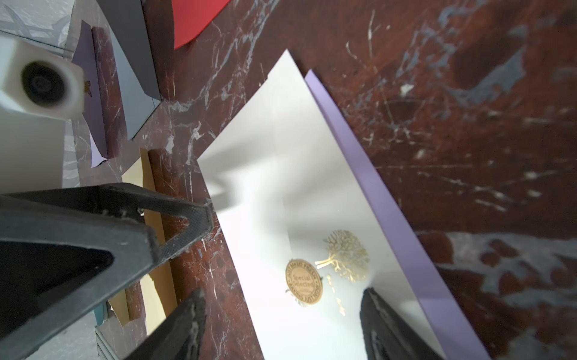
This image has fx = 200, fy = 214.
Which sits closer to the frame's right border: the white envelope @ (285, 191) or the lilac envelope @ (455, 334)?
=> the lilac envelope
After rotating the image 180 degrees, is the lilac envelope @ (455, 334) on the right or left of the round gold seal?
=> left
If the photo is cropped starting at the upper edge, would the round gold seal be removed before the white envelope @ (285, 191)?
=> no
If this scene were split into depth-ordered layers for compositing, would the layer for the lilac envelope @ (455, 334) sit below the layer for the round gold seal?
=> no
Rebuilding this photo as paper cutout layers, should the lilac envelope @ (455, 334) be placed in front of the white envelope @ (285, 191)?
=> yes
